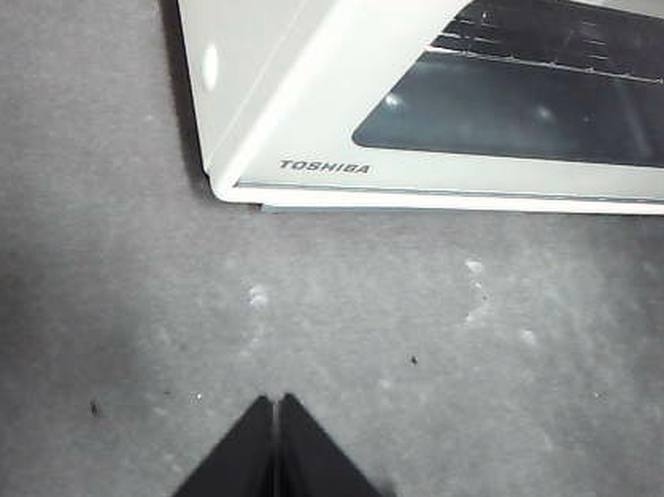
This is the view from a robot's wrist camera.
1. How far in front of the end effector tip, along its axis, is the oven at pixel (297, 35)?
12.5 centimeters
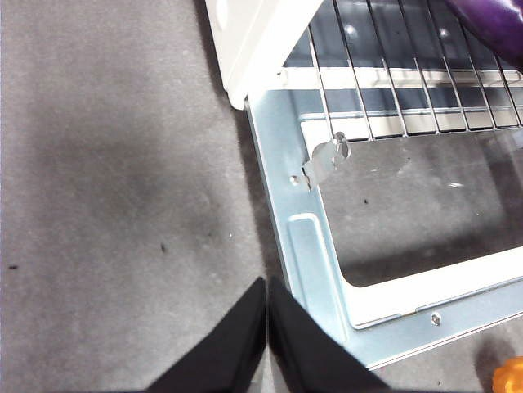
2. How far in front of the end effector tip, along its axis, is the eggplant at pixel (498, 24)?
17.5 centimeters
